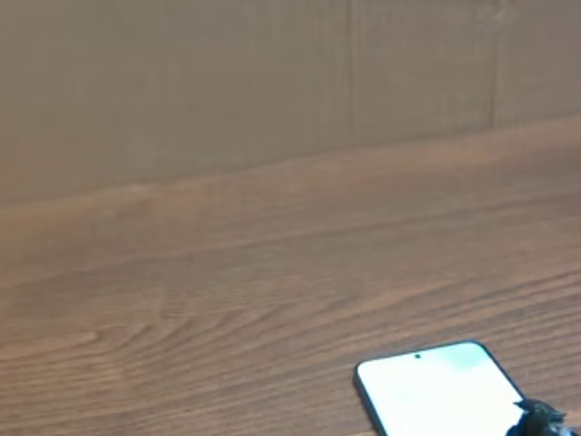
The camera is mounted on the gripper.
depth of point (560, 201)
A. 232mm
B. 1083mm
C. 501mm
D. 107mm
C
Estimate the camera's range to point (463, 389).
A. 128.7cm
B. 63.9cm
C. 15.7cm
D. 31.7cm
D
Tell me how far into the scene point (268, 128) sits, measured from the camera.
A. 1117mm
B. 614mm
B
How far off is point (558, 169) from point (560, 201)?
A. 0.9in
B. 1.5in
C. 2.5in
C
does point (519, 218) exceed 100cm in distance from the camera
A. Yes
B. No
B
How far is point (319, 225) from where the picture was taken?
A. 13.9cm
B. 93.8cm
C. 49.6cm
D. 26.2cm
C
